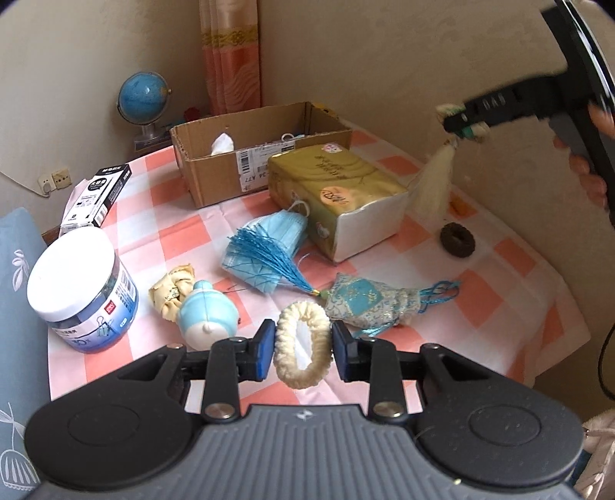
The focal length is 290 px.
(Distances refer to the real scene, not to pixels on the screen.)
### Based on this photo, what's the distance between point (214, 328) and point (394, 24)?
51.6 cm

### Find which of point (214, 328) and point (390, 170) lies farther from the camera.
Point (390, 170)

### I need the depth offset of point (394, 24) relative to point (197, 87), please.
-69.4 cm

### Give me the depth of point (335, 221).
24.1 cm

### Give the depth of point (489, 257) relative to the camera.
28.7 cm

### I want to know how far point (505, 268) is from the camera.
27.5 cm

